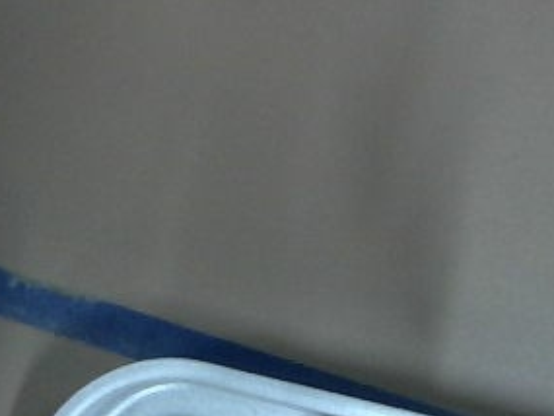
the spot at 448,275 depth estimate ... 194 millimeters
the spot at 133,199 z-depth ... 192 millimeters
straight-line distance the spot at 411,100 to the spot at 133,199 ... 63 millimeters
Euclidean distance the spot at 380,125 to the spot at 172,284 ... 56 millimeters
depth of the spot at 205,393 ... 191 millimeters
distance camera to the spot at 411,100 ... 192 millimeters
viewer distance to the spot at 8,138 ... 191 millimeters
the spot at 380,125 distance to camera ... 192 millimeters
